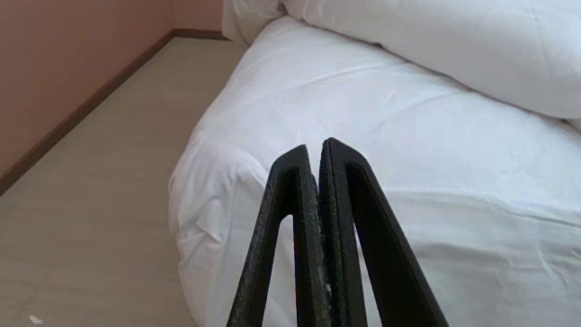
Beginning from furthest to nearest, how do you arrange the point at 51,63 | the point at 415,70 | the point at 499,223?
the point at 51,63 → the point at 415,70 → the point at 499,223

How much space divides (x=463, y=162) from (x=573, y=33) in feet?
0.534

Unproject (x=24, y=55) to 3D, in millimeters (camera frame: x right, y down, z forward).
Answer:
(-687, -279, 1490)

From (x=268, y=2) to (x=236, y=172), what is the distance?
46.0 centimetres

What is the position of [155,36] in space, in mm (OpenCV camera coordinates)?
(-568, -529, 2444)

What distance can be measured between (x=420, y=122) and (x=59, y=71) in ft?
4.577

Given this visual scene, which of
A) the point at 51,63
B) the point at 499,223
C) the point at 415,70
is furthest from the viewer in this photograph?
the point at 51,63

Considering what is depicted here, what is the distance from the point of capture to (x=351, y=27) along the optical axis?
75.8cm

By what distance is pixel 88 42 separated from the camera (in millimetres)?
1848

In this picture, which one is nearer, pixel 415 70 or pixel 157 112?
pixel 415 70

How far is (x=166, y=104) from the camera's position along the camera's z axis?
1.994m

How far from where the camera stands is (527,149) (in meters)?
0.522

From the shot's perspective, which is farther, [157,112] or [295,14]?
[157,112]

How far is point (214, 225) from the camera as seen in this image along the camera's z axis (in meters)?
0.533

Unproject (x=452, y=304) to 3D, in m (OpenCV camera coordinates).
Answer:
(0.142, 0.125, 0.516)

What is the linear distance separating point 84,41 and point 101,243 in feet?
2.660

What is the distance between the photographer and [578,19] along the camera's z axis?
1.841ft

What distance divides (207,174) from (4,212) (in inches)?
40.74

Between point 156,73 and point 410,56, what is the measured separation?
172.2 cm

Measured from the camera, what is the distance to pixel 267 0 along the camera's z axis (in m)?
0.900

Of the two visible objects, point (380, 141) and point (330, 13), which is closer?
point (380, 141)

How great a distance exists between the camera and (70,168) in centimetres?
156.6

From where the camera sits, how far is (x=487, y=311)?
51.0 centimetres
